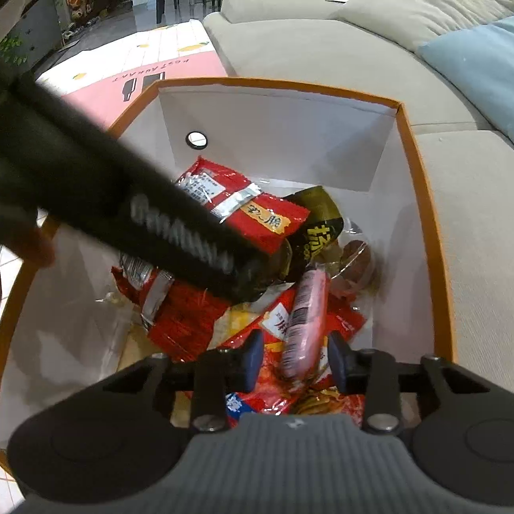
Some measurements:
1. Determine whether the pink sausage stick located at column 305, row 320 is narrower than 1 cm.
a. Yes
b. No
b
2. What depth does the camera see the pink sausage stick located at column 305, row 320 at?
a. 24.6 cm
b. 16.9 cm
b
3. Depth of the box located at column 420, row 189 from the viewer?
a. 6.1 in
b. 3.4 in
a
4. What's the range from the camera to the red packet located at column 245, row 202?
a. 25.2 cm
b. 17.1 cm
b
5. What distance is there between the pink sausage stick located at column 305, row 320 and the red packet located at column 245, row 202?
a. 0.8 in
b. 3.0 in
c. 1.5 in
b
